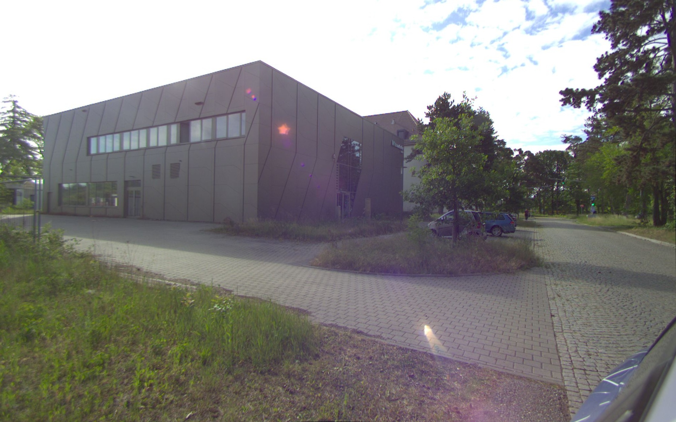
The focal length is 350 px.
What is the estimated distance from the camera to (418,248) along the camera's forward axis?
30.5ft

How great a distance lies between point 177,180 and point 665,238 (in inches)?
1203

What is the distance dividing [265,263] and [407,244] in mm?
3856

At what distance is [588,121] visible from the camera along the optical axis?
60543mm

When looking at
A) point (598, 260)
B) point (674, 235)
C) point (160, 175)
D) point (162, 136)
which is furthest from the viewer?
point (162, 136)

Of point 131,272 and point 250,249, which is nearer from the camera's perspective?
point 131,272

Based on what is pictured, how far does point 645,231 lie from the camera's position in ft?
80.0

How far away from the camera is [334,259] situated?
8.68 meters

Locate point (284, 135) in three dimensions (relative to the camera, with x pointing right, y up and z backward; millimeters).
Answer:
(-3351, 4714, -23873)

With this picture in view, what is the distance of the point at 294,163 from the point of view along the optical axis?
24.7 meters

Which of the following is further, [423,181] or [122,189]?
[122,189]

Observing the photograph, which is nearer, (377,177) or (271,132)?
(271,132)

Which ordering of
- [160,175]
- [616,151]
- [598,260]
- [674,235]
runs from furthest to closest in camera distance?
[616,151], [160,175], [674,235], [598,260]

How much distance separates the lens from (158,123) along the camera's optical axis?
26742mm

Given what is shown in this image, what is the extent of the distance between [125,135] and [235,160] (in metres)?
14.0

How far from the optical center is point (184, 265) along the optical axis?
841cm

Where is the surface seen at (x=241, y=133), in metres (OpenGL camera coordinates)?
(-6.87, 5.29, -25.93)

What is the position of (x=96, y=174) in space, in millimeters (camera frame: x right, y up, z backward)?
(-21052, 2800, -31101)

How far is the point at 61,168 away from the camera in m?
34.6

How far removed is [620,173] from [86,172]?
45.1 meters

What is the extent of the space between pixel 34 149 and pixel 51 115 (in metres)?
43.7

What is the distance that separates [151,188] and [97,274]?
929 inches

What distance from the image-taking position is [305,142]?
84.9 feet
